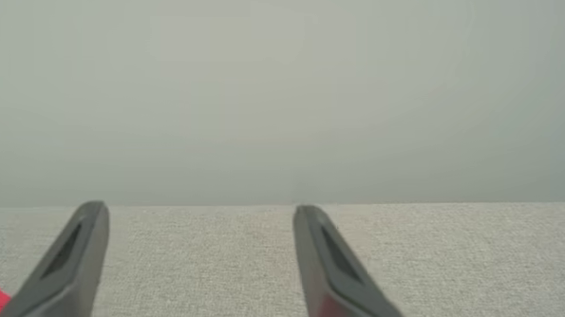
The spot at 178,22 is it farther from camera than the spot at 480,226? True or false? true
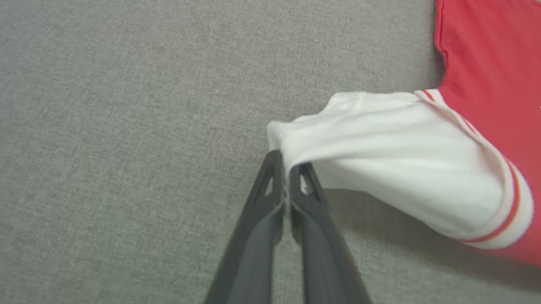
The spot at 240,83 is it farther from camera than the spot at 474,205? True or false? true
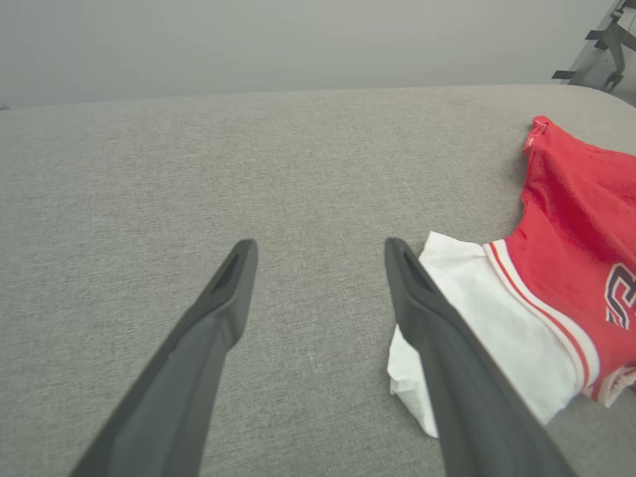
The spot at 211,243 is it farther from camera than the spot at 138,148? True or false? false
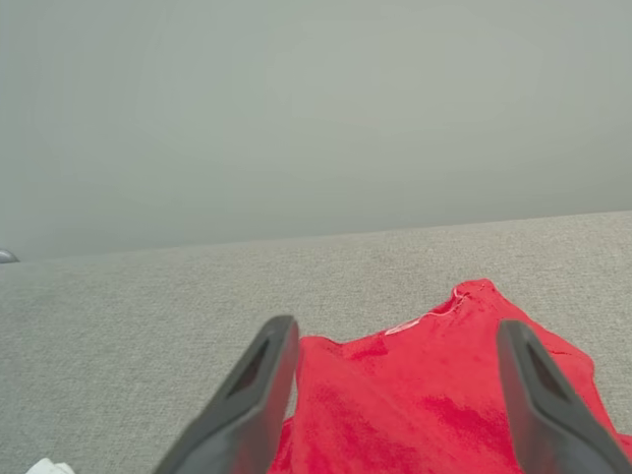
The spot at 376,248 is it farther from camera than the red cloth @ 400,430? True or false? true
